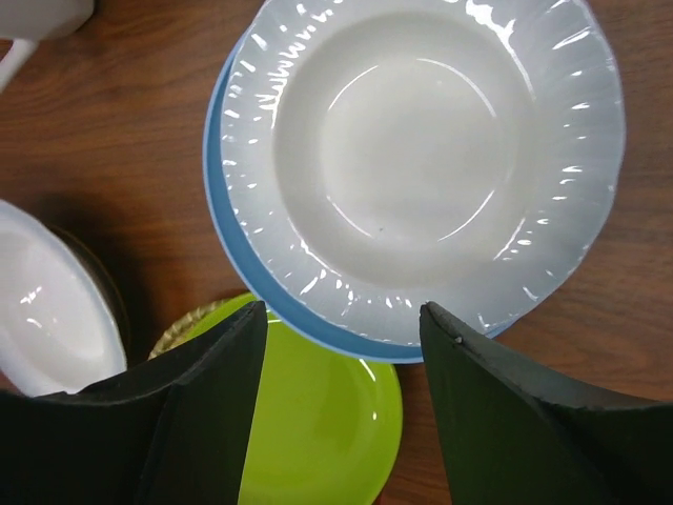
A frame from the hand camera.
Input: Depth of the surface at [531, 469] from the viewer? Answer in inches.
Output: 2.5 in
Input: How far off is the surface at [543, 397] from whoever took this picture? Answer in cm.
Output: 6.8 cm
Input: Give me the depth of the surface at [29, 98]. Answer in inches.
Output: 12.5 in
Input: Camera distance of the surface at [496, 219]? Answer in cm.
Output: 19.4 cm
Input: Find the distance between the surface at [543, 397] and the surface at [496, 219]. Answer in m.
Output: 0.138 m
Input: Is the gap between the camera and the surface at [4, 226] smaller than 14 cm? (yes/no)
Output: no
